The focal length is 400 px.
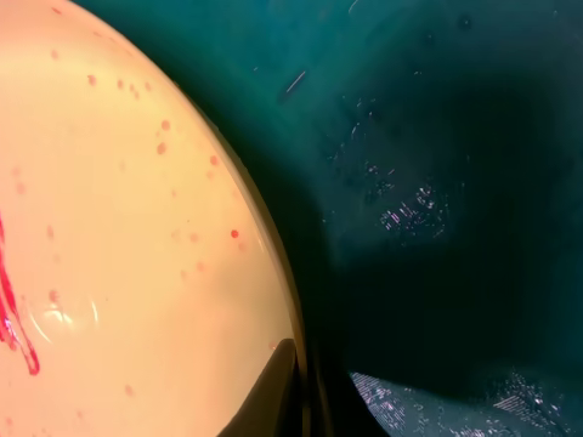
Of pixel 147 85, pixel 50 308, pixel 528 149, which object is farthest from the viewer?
pixel 50 308

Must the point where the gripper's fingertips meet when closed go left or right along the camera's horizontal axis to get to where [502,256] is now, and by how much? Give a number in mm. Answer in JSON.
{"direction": "right", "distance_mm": 41}

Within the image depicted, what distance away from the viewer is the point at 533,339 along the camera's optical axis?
0.266 ft

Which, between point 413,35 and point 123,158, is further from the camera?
point 123,158

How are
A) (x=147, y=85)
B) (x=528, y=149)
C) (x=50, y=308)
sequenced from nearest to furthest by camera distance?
(x=528, y=149), (x=147, y=85), (x=50, y=308)

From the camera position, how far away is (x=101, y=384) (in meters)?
0.13

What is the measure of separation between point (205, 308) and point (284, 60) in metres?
0.07

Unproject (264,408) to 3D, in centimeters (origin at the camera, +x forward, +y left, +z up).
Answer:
(6.2, 0.4, -3.0)

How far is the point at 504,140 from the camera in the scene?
0.249 feet

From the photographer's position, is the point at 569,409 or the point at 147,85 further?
the point at 147,85

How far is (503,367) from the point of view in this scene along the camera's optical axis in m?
0.09

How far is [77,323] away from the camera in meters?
0.13

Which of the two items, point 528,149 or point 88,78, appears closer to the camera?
point 528,149

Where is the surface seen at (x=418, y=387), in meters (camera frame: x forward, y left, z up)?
(0.094, -0.031, -0.041)

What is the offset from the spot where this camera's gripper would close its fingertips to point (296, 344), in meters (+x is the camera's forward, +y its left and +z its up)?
(-0.002, 0.001, 0.005)

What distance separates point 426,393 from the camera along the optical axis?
93mm

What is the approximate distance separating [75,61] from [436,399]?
0.13 meters

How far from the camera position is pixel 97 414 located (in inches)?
5.25

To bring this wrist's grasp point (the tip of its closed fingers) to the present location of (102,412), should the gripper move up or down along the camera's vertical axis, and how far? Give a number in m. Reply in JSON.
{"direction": "down", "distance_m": 0.030}

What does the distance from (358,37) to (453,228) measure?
0.150 ft

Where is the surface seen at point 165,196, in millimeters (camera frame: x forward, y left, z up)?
(109, 34, 6)

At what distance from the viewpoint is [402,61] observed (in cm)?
8.1

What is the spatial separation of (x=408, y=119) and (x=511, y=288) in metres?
0.04

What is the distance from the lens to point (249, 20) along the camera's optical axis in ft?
0.30

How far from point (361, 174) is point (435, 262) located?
26 mm

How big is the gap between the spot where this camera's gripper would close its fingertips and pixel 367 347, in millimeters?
16
